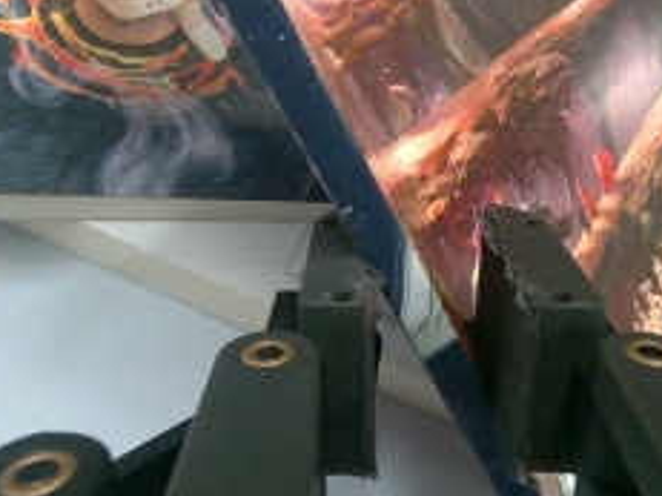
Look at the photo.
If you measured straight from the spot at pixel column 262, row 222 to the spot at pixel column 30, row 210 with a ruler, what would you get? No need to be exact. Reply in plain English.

Measured in 3D, the distance from the spot at pixel column 262, row 222 to the spot at pixel column 30, row 210 is 5 centimetres.

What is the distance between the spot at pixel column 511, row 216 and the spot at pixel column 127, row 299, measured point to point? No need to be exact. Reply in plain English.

Going straight from the spot at pixel column 511, row 216 to the spot at pixel column 127, row 299 covers 9 centimetres.

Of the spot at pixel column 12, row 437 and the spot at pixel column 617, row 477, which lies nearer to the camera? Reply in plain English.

Out of the spot at pixel column 12, row 437 and the spot at pixel column 617, row 477, closest to the camera is the spot at pixel column 617, row 477.

